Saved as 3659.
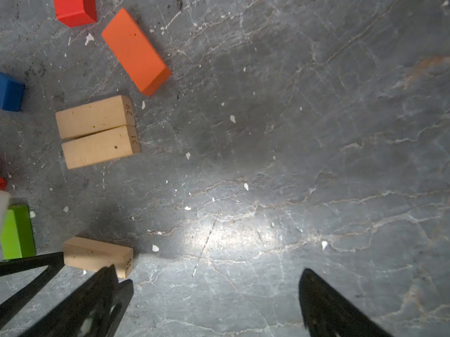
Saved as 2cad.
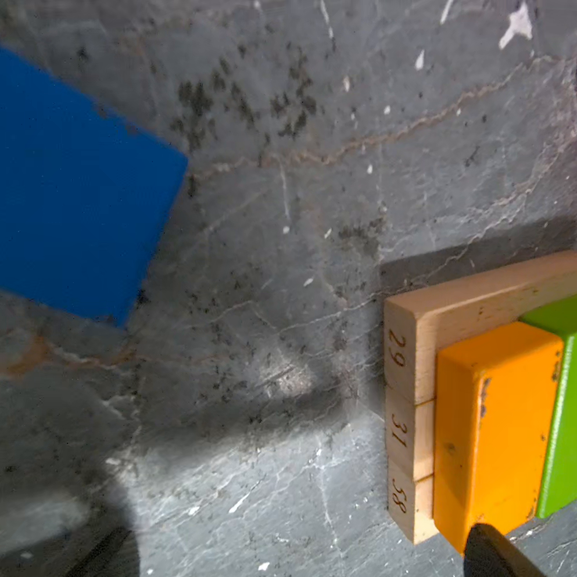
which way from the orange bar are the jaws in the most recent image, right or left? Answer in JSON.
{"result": "left"}
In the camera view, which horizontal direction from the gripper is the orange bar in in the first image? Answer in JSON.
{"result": "left"}
